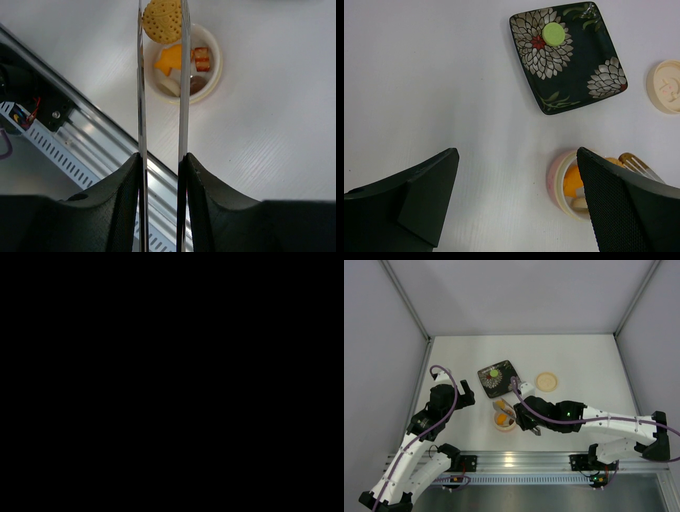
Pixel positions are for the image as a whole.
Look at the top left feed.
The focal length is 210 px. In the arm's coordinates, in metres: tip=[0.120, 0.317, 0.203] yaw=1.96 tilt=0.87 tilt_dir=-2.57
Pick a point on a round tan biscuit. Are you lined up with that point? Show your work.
Round tan biscuit: pixel (162, 21)
Going straight down, the gripper lands at: (187, 137)
Gap right in the image ~ -0.013 m
Gap up in the image ~ 0.120 m
Image right, in the arm's axes = (cos(yaw), sin(yaw)) = (cos(1.96), sin(1.96)) = (-0.379, 0.925)
Image up, in the arm's axes = (-sin(yaw), cos(yaw)) = (-0.925, -0.379)
Move = gap right * image right + gap up * image up = -0.013 * (-0.379, 0.925) + 0.120 * (-0.925, -0.379) = (-0.106, -0.058) m
Target = tip + move = (0.120, 0.317) + (-0.106, -0.058) = (0.014, 0.259) m
Length of the move = sqrt((-0.106)**2 + (-0.058)**2) = 0.121 m
Lined up (within 0.02 m)? 0.121 >= 0.02, so no
